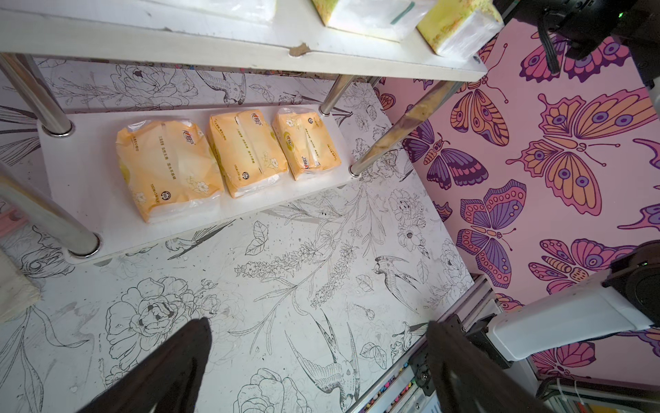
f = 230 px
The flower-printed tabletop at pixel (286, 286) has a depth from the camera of 16.8in.
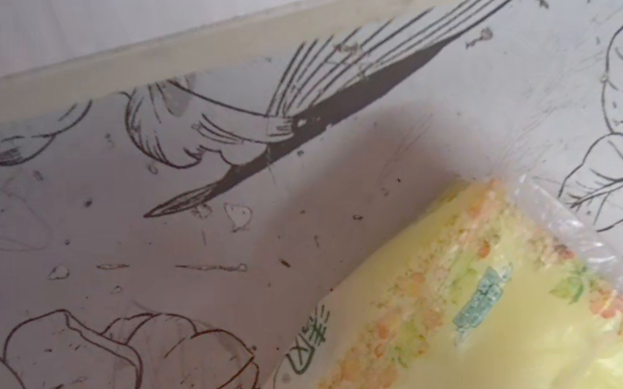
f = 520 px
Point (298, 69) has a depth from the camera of 6.1in.
